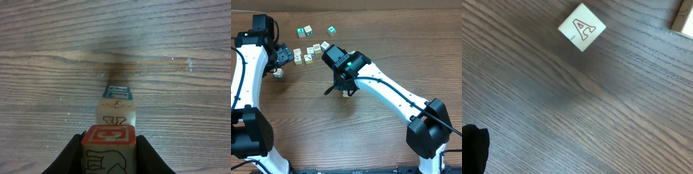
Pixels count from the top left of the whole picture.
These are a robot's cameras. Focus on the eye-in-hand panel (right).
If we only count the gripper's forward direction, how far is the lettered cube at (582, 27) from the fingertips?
approx. 4.5 in
